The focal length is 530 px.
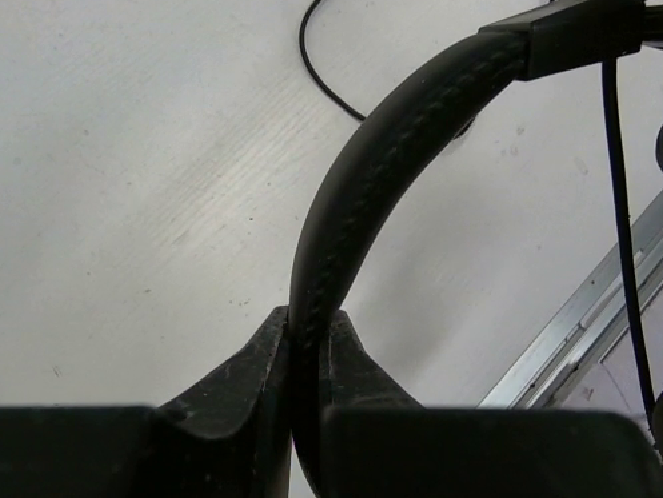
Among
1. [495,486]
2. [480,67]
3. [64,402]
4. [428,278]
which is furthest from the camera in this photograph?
[428,278]

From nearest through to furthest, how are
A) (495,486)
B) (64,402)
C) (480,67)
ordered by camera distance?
(495,486)
(480,67)
(64,402)

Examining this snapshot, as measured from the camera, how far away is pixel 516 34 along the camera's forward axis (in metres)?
0.100

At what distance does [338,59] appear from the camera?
0.341 meters

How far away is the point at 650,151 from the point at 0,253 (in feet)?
1.431

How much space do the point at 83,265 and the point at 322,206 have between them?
239mm

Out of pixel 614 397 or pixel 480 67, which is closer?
pixel 480 67

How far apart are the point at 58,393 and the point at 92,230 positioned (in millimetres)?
95

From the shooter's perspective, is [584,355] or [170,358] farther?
[584,355]

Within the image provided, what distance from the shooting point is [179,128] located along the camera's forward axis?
1.043ft

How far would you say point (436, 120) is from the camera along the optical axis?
0.100 m

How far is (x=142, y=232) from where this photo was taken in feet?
1.014

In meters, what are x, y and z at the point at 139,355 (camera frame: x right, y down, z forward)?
(-0.112, 0.062, 0.303)

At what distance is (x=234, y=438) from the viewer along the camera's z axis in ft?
0.185

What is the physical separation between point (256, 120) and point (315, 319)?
239mm

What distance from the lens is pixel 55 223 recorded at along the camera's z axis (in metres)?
0.300

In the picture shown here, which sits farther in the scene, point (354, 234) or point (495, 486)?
point (354, 234)

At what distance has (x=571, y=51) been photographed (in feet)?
0.334

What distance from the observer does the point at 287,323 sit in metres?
0.124

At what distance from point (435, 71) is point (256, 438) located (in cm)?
7.6

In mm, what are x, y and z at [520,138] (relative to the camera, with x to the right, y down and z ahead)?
(131, -76, 362)

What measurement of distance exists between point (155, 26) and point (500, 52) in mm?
278

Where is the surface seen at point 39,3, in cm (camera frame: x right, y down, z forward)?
(-17.2, -14.4, 30.8)
